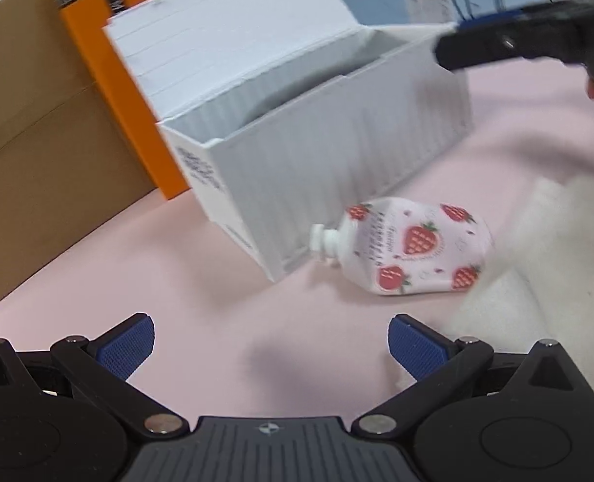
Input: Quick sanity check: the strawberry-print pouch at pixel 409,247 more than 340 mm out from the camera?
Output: No.
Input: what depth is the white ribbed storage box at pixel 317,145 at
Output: 200 mm.
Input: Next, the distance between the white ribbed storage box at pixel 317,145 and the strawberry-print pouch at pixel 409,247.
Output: 76 mm.
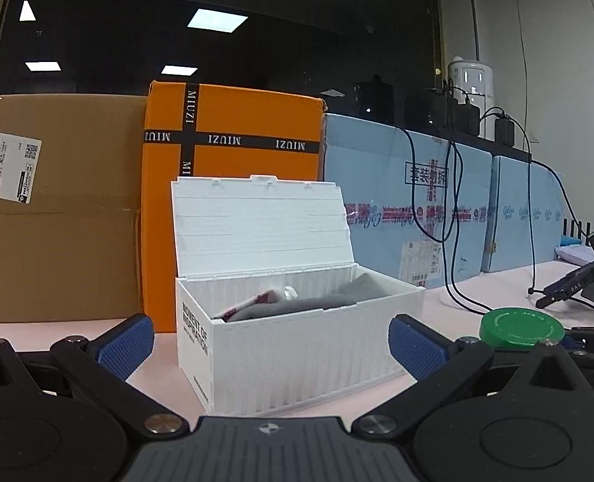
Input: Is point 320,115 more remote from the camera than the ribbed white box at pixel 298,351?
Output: Yes.
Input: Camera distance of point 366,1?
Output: 2840 mm.
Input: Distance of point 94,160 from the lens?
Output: 372 mm.
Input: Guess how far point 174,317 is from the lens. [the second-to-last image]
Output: 226 mm.
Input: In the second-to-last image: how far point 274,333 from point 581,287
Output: 162 mm.
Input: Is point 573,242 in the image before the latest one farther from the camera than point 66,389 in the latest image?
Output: Yes.
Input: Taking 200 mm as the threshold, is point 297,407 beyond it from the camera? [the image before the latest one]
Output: No.
